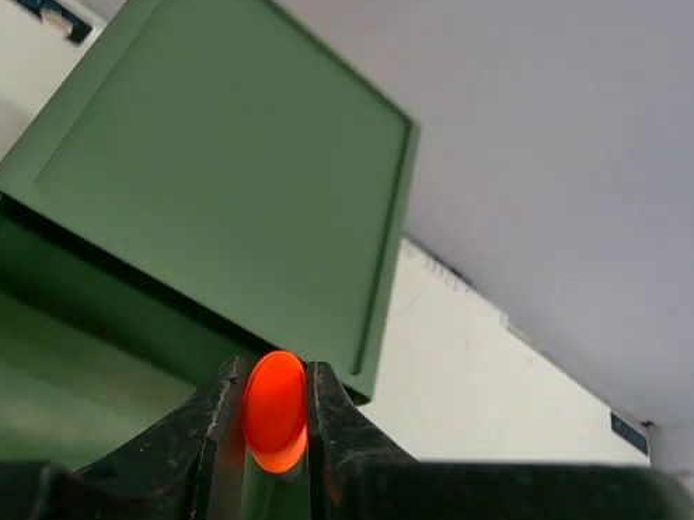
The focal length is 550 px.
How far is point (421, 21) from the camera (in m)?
0.474
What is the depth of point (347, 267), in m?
0.283
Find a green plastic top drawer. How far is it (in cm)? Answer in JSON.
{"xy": [211, 145], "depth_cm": 25.6}
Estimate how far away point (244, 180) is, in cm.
26.1
